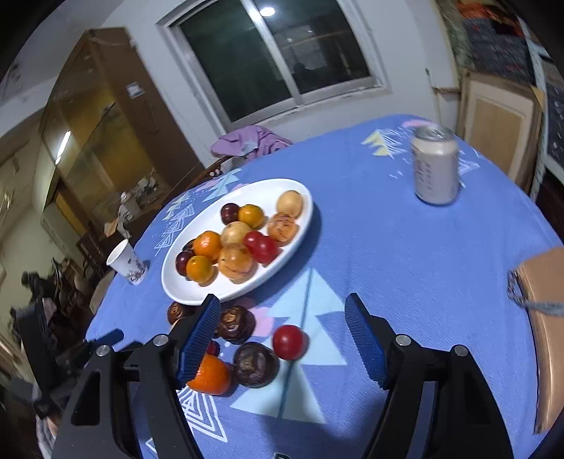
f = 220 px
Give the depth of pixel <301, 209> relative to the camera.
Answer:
Around 29.6 centimetres.
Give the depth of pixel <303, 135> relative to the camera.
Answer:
Around 126.2 centimetres.
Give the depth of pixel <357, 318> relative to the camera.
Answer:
Around 9.6 centimetres.
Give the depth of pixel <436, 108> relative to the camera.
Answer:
Around 92.5 centimetres.
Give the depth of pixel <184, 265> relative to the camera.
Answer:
Around 28.7 centimetres.
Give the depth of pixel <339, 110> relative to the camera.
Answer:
Around 110.7 centimetres.
